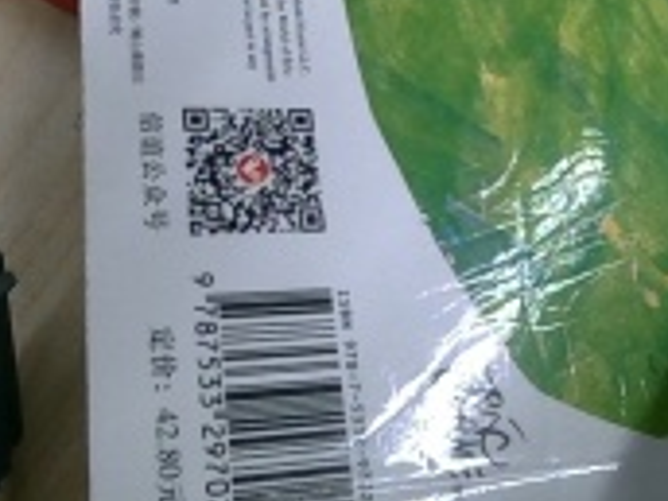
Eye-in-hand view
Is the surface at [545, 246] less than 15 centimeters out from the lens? yes
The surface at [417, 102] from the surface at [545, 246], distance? approx. 2.2 centimeters
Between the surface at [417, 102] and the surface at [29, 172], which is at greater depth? the surface at [29, 172]
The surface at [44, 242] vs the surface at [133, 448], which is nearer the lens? the surface at [133, 448]
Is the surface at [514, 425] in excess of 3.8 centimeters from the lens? yes
